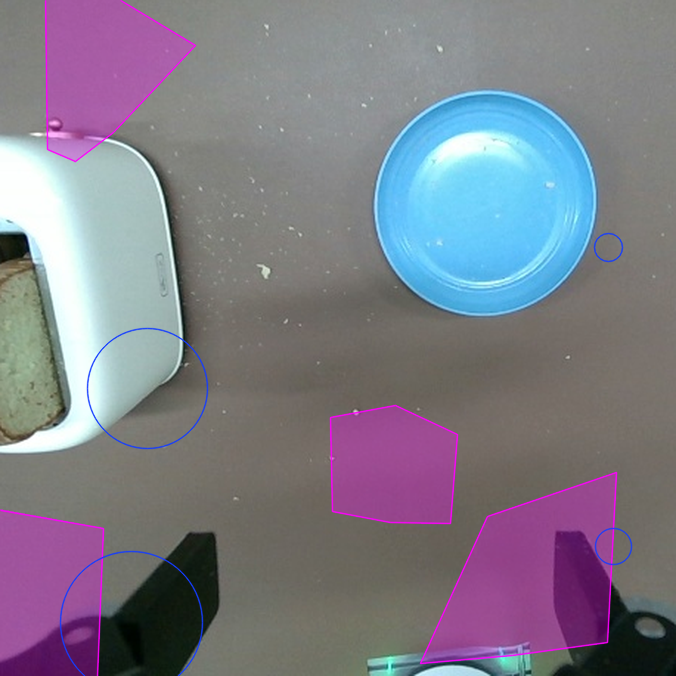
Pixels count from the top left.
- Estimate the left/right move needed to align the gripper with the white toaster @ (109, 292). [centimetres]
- left 21.5 cm
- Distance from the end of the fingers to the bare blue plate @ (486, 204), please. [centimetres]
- 40.9 cm
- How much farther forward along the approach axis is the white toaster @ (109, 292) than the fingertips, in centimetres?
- 24.8 cm
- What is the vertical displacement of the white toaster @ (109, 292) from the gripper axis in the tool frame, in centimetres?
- up 6.6 cm
